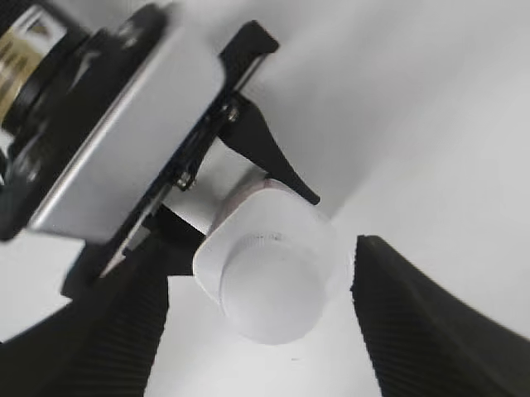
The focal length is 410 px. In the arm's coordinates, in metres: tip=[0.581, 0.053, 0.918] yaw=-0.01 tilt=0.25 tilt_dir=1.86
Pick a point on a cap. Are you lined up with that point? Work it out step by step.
Cap: at (269, 294)
Going straight down, the gripper lands at: (265, 247)
Gap right in the image ≈ 0.001 m
Gap up in the image ≈ -0.015 m
Image right, in the arm's axes = (cos(yaw), sin(yaw)) = (cos(-0.01), sin(-0.01)) = (1.000, -0.010)
Image up, in the arm's axes = (-sin(yaw), cos(yaw)) = (0.010, 1.000)
Move = gap right × image right + gap up × image up = 0.001 × (1.000, -0.010) + (-0.015) × (0.010, 1.000) = (0.001, -0.015) m
Target = tip + move = (0.581, 0.053) + (0.001, -0.015) = (0.582, 0.038) m
Distance to move = √(0.001² + (-0.015)²) = 0.015 m
Lined up (within 0.02 m)? 0.015 < 0.02, so yes
